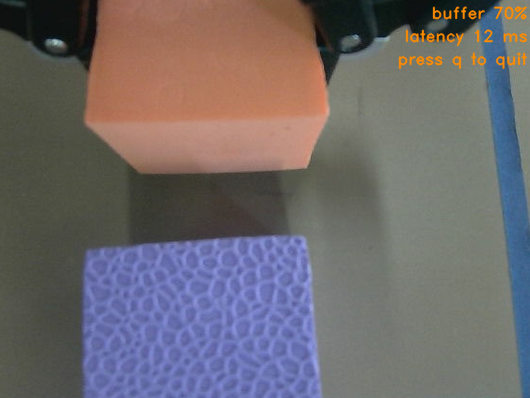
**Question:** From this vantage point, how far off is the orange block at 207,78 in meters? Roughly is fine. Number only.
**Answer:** 0.12

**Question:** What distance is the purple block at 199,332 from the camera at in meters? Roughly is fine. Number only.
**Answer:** 0.11

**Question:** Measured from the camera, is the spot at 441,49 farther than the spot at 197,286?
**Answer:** Yes.

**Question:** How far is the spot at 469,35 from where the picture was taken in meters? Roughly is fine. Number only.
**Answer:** 0.20

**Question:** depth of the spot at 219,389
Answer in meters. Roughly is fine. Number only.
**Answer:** 0.11

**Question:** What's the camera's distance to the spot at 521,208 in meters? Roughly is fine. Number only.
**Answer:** 0.18

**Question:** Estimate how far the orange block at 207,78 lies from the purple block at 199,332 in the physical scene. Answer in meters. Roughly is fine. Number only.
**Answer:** 0.07

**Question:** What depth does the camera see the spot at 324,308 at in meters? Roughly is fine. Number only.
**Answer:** 0.17

